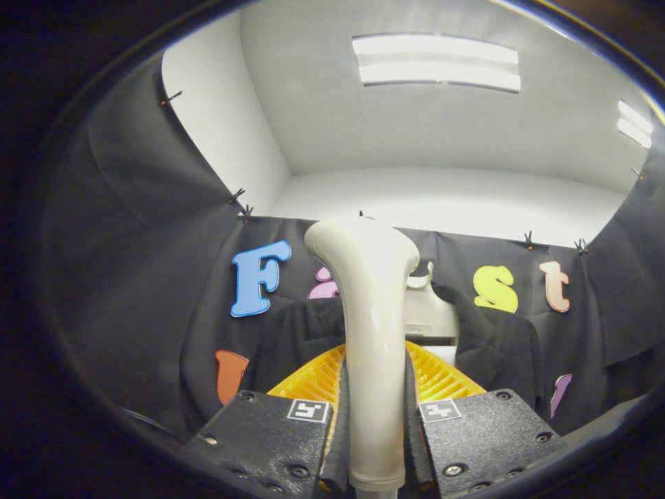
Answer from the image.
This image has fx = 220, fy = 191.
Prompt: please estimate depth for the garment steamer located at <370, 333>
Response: 0.108m

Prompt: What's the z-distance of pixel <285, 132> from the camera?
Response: 1.653m

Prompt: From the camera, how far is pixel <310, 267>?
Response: 0.845m

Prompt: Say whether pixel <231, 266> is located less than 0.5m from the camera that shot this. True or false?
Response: false

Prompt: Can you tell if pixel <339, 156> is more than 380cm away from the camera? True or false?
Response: false

